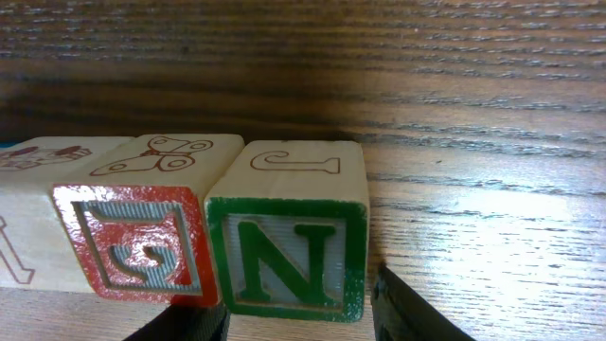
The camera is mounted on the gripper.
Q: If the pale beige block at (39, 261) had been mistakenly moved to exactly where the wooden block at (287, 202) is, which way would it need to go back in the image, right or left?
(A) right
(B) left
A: (B)
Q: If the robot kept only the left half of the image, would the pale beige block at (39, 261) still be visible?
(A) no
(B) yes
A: (B)
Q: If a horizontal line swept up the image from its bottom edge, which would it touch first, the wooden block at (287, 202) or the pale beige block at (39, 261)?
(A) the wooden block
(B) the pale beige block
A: (B)
